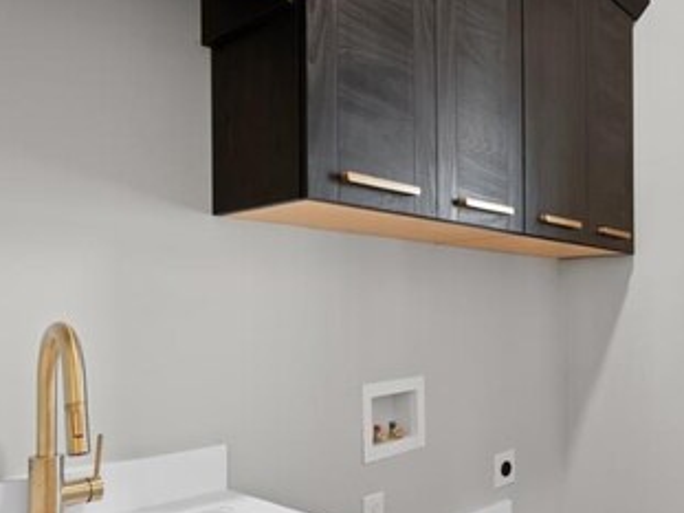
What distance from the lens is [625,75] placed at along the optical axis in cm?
220

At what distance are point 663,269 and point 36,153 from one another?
73.3 inches

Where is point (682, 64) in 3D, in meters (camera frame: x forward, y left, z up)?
(2.11, -1.19, 0.68)

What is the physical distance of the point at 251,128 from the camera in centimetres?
141

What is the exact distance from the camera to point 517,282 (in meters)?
2.25

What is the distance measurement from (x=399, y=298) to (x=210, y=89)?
0.74m

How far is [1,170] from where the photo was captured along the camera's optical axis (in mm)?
1279

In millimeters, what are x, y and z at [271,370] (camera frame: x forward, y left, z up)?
(1589, 154, -276)

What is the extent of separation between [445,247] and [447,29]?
0.70m

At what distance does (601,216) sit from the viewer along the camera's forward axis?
202 cm

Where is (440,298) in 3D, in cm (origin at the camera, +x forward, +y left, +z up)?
(199, -32, -13)

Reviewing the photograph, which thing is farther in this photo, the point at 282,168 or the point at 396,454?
the point at 396,454

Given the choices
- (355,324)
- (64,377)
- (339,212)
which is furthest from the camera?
(355,324)

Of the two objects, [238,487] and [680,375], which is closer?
[238,487]

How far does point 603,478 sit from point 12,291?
1.99m

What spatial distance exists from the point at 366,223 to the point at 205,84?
0.46 m

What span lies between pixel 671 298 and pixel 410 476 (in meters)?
1.11

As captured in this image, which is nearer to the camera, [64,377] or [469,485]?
[64,377]

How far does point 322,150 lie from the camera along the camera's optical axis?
127cm

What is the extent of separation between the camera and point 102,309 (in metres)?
1.36

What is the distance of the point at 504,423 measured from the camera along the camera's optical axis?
2.16 m

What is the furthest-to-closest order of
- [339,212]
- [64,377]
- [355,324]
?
1. [355,324]
2. [339,212]
3. [64,377]

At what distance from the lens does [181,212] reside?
4.86 feet
